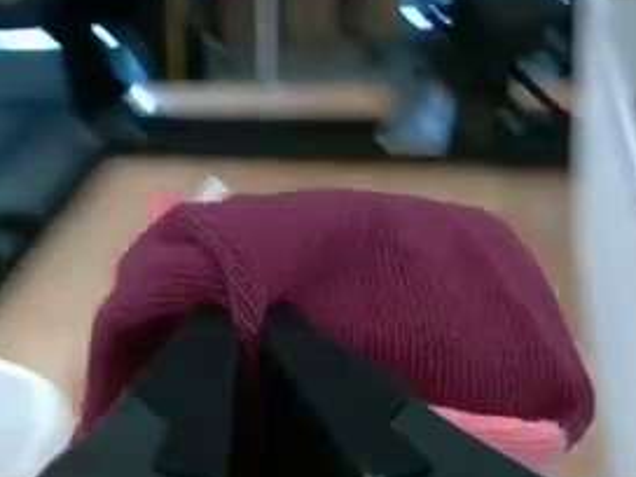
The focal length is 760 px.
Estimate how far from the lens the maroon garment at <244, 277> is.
10.3 cm
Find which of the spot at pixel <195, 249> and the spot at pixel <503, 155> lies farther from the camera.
The spot at pixel <503, 155>
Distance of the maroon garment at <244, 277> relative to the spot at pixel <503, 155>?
64.1 cm
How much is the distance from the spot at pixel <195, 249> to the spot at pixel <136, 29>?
259.3 cm
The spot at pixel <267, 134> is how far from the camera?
78.1 cm
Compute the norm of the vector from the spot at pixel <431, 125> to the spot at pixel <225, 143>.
19.9 cm
